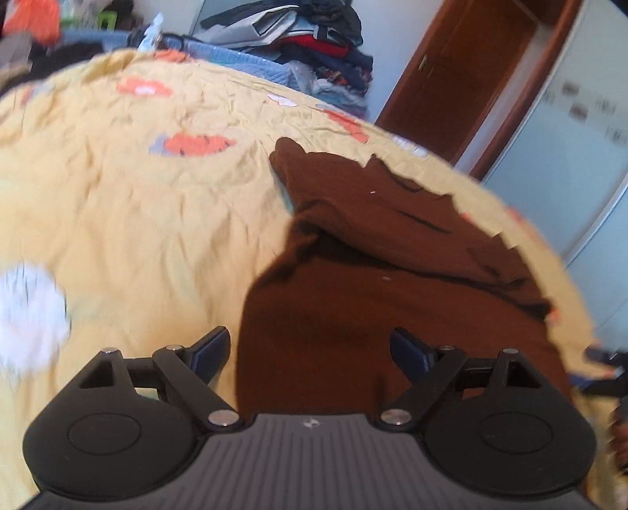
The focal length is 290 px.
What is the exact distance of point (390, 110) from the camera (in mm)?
2063

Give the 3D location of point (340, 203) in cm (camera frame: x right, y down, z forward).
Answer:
(2.8, -5.1, 26.7)

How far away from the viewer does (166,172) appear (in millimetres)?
214

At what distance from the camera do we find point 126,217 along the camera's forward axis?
0.545 ft

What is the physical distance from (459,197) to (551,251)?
409 millimetres

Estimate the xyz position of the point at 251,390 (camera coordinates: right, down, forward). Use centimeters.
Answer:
(-2.8, 6.3, 12.9)

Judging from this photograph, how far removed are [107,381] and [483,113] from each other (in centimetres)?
278.2

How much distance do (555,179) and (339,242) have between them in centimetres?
121.6

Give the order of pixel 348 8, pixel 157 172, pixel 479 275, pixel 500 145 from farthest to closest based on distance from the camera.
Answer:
pixel 348 8, pixel 500 145, pixel 479 275, pixel 157 172

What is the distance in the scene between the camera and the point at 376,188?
338 mm

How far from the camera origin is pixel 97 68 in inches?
11.46

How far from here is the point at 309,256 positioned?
20.2 cm

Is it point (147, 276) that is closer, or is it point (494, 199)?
point (147, 276)

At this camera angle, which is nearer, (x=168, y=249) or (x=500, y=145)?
(x=168, y=249)

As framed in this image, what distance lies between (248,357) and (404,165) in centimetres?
44.6

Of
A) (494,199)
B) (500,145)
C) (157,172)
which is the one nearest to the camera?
(157,172)

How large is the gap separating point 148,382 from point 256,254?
0.121 m

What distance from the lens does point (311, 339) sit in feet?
0.523

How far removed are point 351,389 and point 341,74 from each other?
1.935 meters

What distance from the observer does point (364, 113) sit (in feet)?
6.266

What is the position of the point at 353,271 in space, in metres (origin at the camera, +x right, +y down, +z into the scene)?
(0.031, 0.009, 0.209)

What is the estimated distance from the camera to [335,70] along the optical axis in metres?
1.587

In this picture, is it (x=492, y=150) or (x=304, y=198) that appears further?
(x=492, y=150)
